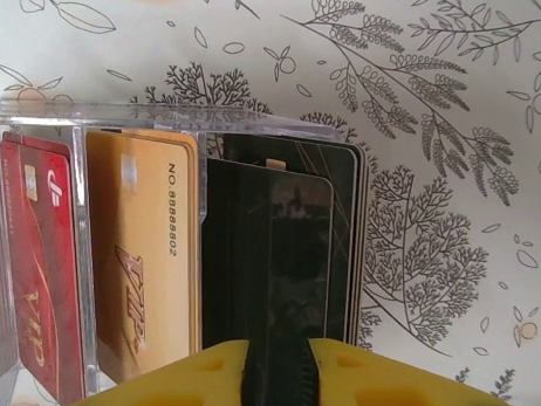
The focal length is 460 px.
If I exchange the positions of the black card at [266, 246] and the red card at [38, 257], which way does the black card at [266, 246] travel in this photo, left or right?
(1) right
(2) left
(2)
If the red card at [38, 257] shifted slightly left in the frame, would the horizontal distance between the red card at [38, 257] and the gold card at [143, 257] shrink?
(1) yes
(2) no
(2)
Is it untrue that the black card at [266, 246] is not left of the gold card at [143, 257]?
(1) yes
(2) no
(2)
